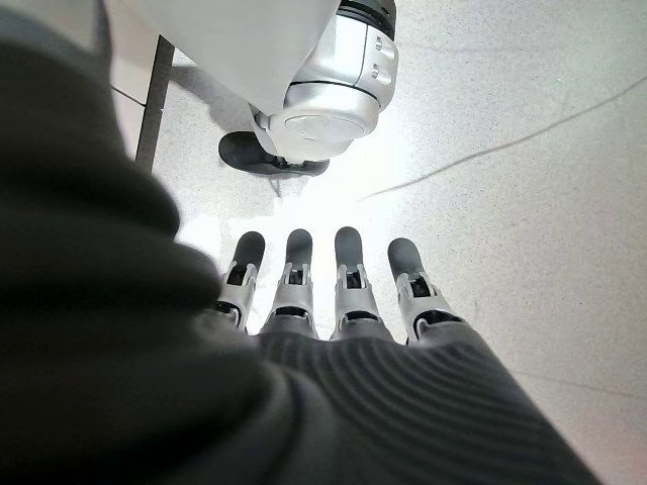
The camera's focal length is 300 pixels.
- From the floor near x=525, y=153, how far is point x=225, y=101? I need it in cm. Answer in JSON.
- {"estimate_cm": 49.0}
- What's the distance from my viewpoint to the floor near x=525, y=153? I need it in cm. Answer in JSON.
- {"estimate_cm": 48.0}
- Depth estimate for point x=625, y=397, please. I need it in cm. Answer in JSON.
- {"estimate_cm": 50.1}
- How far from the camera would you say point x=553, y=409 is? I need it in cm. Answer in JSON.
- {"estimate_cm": 49.9}
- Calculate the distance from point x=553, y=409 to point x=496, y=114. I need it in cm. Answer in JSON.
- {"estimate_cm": 50.0}
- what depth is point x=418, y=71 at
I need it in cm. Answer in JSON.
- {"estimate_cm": 48.1}
